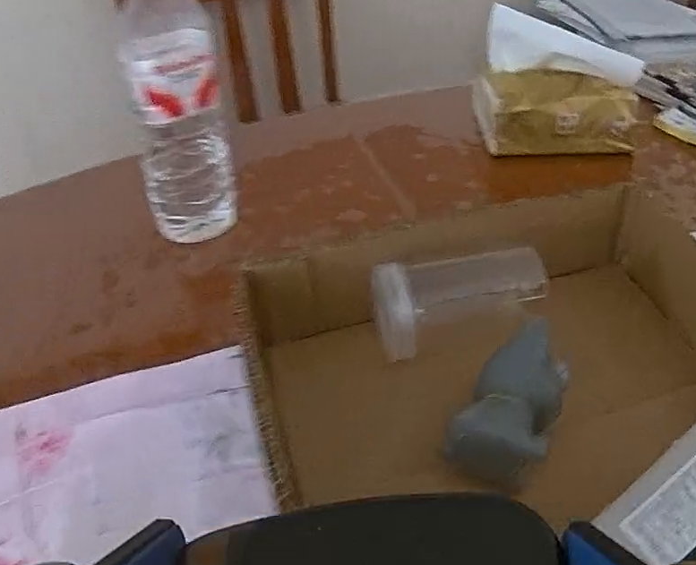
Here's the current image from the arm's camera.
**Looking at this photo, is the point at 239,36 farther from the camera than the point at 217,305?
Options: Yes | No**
Yes

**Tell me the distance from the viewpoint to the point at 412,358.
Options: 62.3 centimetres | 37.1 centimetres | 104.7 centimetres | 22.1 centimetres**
37.1 centimetres

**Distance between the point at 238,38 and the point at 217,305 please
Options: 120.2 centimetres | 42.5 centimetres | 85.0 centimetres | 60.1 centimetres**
85.0 centimetres

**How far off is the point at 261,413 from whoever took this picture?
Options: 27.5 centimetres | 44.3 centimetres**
27.5 centimetres

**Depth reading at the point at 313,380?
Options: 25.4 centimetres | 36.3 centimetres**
36.3 centimetres

